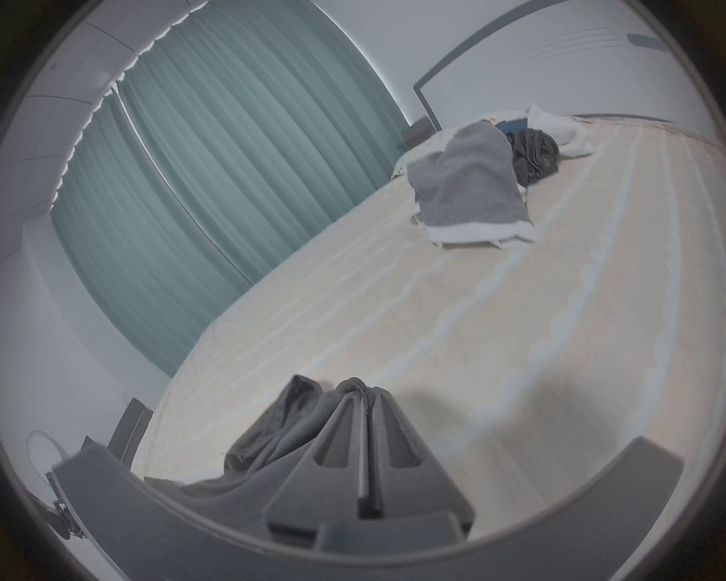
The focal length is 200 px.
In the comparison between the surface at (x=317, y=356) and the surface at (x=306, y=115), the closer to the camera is the surface at (x=317, y=356).
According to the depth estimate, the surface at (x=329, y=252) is 23 inches from the camera.
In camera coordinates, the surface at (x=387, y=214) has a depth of 21 inches.
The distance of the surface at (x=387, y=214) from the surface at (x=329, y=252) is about 8 inches.
